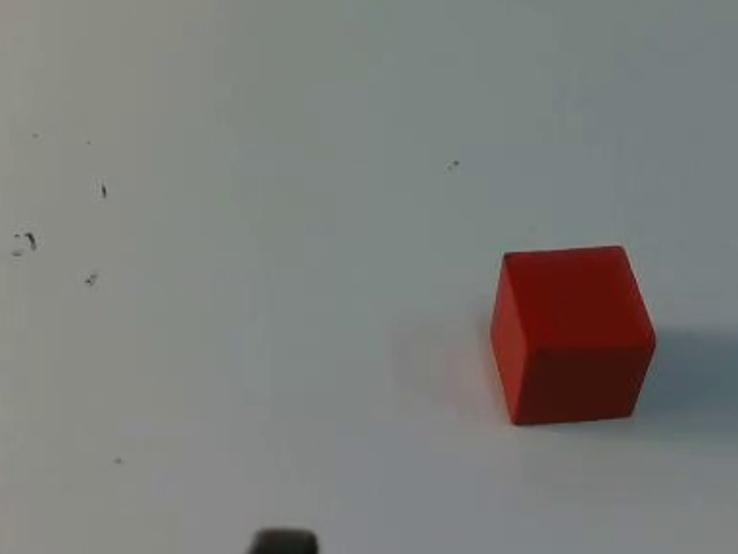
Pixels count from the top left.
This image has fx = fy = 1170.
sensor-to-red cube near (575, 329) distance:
0.439 m
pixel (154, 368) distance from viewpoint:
0.484 m
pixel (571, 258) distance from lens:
0.463 m
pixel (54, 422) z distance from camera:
0.464 m
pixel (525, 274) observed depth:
0.457 m
